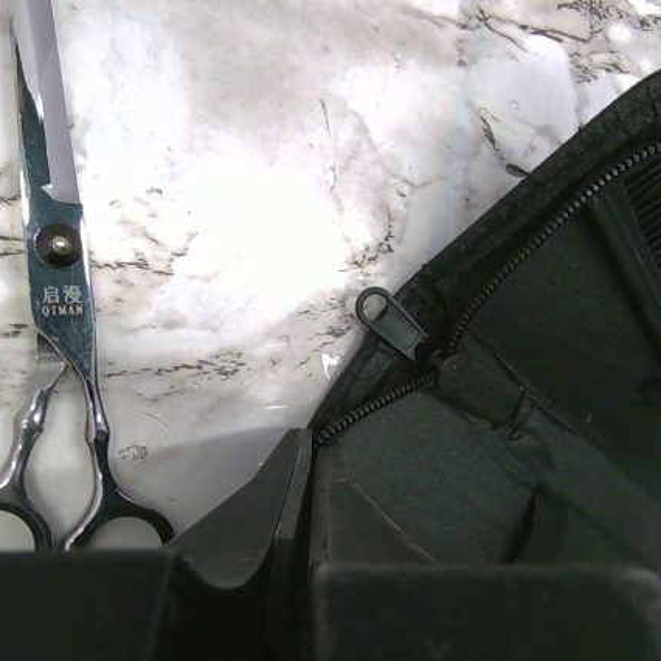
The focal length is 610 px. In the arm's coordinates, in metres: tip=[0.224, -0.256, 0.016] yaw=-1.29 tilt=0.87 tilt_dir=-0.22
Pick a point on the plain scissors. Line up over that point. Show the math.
Plain scissors: at (61, 295)
Spot straight below the gripper: (299, 451)
Gap right in the image ~ -0.053 m
Gap up in the image ~ 0.039 m
Image right, in the arm's axes = (cos(yaw), sin(yaw)) = (cos(-1.29), sin(-1.29)) = (0.277, -0.961)
Image up, in the arm's axes = (-sin(yaw), cos(yaw)) = (0.961, 0.277)
Move = gap right * image right + gap up * image up = -0.053 * (0.277, -0.961) + 0.039 * (0.961, 0.277) = (0.023, 0.062) m
New position = tip + move = (0.224, -0.256) + (0.023, 0.062) = (0.247, -0.194) m
Distance to move = sqrt(0.023**2 + 0.062**2) = 0.066 m
Lined up before the move (within 0.02 m)? 0.066 >= 0.02, so no
